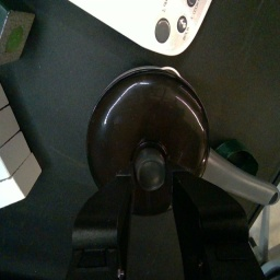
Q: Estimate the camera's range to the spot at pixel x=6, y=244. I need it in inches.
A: About 9.5 inches
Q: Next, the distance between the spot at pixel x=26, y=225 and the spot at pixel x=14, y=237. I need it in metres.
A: About 0.027 metres
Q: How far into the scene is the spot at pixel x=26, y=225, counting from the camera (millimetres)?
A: About 233 millimetres
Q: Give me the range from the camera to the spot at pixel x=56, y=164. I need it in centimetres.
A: About 20.2 centimetres
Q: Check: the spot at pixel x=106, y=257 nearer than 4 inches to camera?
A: Yes
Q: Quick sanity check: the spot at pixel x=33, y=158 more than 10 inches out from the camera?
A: No
